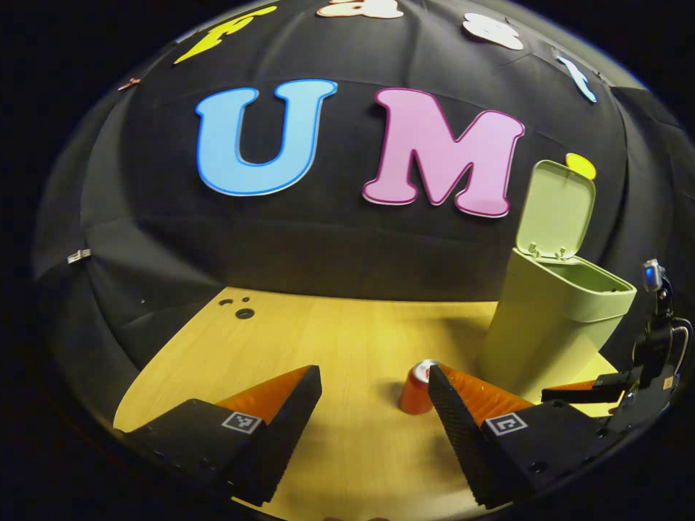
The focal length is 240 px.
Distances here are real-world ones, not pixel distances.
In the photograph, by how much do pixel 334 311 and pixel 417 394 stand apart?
36.1 cm

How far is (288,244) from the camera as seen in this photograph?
0.536m

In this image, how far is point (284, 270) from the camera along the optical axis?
0.581 m

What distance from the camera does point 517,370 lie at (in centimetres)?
25.2

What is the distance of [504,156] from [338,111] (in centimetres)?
39.6

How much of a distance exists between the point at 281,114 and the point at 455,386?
1.816 feet

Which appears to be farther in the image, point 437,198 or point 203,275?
point 203,275

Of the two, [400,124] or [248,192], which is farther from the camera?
[248,192]

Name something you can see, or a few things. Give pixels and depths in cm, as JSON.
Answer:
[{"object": "pale green desktop bin", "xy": [549, 325], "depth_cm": 19.9}, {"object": "wooden table", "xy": [315, 346], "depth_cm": 46.0}, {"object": "can", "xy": [415, 389], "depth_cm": 26.2}]

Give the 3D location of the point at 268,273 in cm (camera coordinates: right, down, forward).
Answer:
(-21.1, 3.9, 58.9)

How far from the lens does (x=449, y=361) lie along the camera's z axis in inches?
16.35

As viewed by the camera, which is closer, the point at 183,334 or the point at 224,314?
the point at 183,334

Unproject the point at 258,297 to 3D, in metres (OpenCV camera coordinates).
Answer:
(-0.263, 0.121, 0.634)

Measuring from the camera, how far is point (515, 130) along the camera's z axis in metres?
0.365

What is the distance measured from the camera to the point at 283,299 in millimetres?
638

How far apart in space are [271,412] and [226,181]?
0.504 metres

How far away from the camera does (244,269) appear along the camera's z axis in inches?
22.89

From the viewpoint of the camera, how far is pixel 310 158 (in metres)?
0.431
